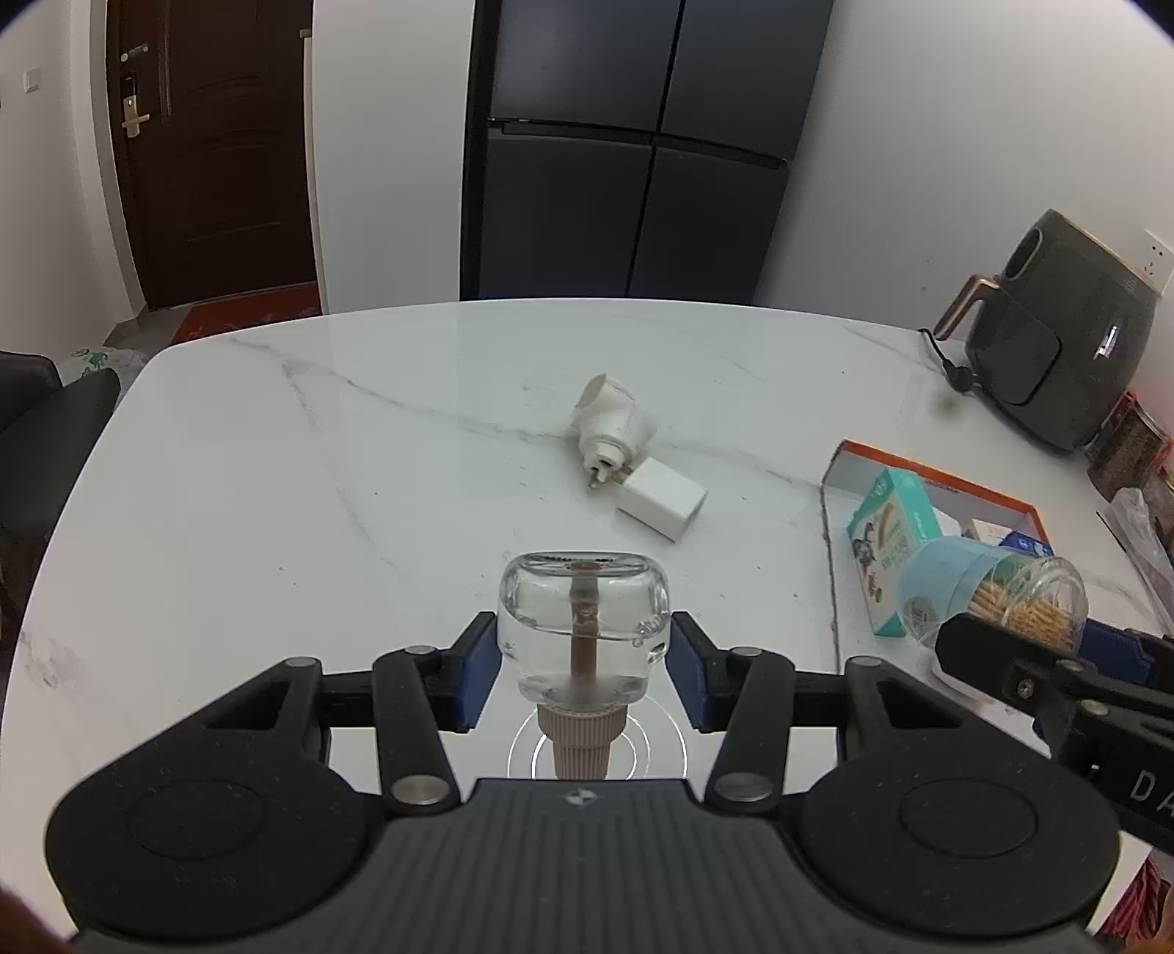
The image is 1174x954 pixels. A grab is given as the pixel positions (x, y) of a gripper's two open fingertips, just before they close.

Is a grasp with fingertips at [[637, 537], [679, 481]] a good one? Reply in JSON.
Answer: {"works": true}

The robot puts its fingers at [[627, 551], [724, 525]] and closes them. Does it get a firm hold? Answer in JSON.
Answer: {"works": false, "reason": "slips"}

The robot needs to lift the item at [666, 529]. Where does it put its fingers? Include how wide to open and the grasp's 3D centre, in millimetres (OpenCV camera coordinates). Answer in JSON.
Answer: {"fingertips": [[653, 553], [713, 499]], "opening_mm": 74, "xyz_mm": [69, 15, 377]}

